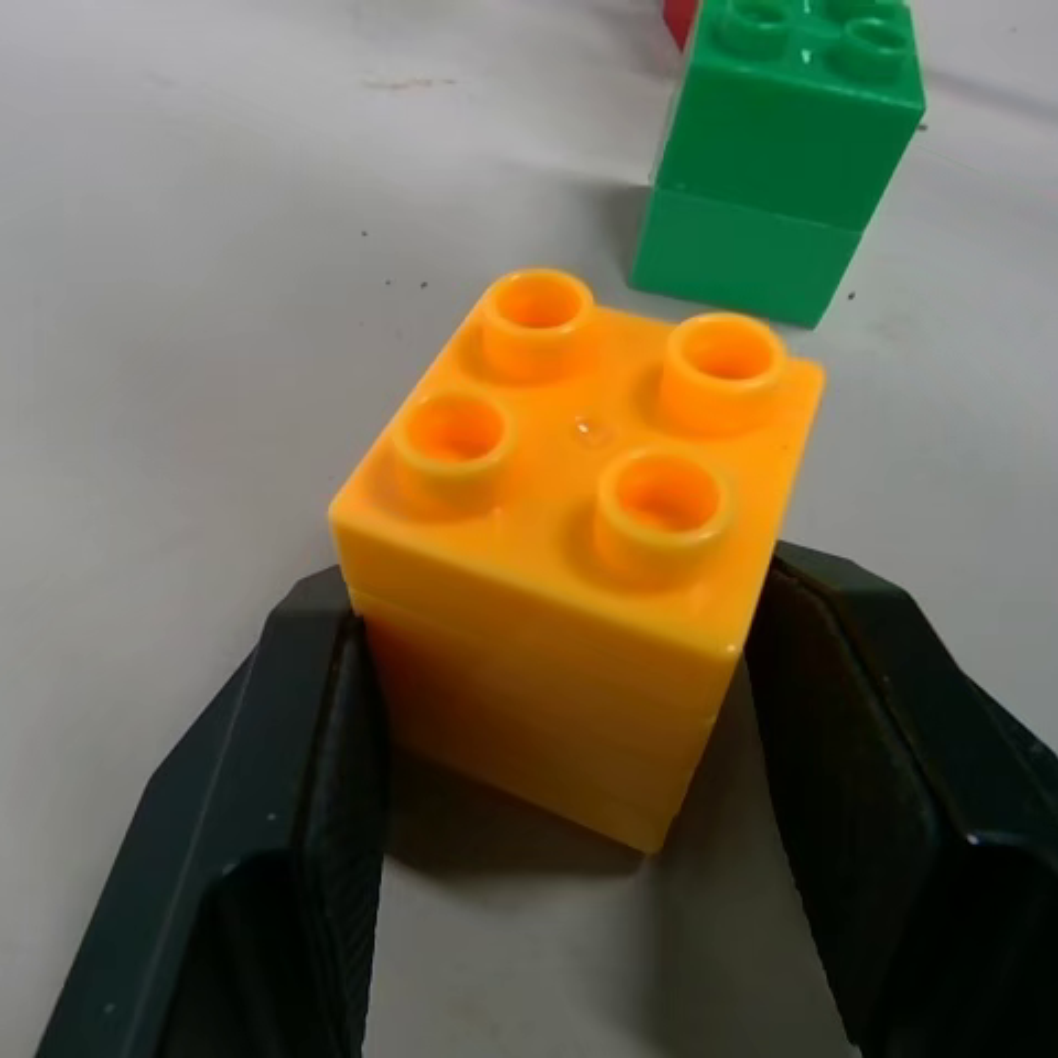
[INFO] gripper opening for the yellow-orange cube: 1.4 inches
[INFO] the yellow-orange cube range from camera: 2.7 inches
